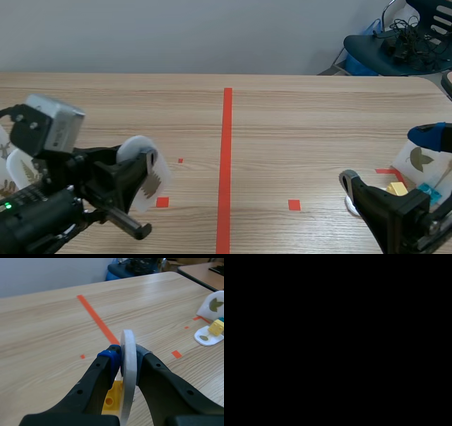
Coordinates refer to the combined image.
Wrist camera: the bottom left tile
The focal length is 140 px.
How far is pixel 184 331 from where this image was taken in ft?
1.268

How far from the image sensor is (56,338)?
31.9 centimetres

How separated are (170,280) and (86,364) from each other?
0.565 metres

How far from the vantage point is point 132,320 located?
39.4 cm

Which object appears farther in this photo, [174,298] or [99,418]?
[174,298]

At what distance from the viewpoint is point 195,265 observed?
2.663ft

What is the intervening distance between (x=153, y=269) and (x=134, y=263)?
217mm

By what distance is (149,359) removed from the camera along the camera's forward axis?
0.122m

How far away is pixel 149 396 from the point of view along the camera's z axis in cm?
11.7

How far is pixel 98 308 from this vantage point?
0.414m

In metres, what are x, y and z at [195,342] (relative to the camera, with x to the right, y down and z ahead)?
(0.216, -0.005, 0.359)

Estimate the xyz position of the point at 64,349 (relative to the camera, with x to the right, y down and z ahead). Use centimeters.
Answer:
(-10.6, 1.1, 30.0)

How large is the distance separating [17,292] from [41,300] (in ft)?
1.813

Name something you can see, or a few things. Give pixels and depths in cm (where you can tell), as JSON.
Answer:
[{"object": "disc", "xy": [127, 363], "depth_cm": 11.5}, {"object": "yellow brick", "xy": [112, 399]}]

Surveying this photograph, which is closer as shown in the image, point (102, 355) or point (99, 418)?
point (99, 418)

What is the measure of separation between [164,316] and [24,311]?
40.2cm

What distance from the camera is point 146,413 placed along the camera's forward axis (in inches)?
9.08

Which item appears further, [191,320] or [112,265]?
[112,265]
